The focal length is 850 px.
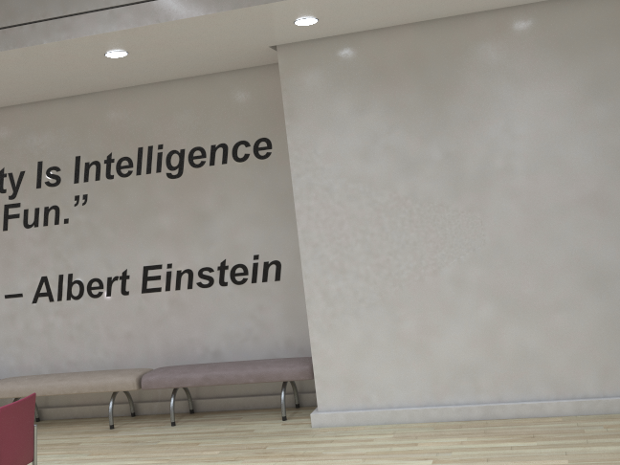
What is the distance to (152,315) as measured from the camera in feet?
29.9

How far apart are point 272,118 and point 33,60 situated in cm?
246

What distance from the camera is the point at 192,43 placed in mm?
7210

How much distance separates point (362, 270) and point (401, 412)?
1.33 meters

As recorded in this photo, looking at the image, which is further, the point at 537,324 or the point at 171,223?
the point at 171,223

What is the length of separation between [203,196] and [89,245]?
1434 mm

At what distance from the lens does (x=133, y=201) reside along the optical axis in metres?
9.11

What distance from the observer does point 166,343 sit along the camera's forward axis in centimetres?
909

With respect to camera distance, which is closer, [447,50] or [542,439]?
[542,439]

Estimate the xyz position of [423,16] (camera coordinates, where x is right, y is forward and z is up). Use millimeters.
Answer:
(952, 7175, 1810)

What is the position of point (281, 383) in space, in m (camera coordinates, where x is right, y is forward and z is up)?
(-0.29, 8.79, -1.57)

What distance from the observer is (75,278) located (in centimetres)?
933

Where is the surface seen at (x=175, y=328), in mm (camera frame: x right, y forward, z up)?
(-1439, 9063, -1030)

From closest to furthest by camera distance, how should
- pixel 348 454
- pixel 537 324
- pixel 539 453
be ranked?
pixel 539 453
pixel 348 454
pixel 537 324

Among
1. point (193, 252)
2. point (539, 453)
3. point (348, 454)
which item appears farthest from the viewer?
point (193, 252)

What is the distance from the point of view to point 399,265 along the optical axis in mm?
7561

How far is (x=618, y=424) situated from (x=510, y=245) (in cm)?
171

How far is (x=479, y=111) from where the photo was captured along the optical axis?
24.0ft

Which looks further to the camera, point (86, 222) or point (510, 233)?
point (86, 222)

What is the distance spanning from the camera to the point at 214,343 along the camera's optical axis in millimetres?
8960

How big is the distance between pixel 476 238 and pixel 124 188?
3881 mm

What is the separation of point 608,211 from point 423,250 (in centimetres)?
158

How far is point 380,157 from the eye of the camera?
24.8 feet
